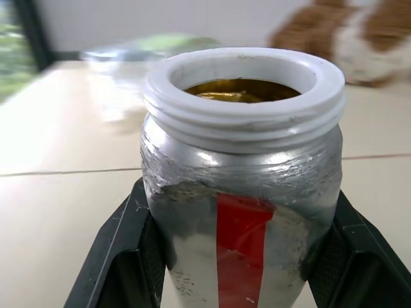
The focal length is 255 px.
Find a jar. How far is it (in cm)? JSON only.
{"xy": [241, 192], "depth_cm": 5.3}
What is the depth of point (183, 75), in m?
0.065
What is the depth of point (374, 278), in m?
0.056
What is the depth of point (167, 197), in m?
0.058
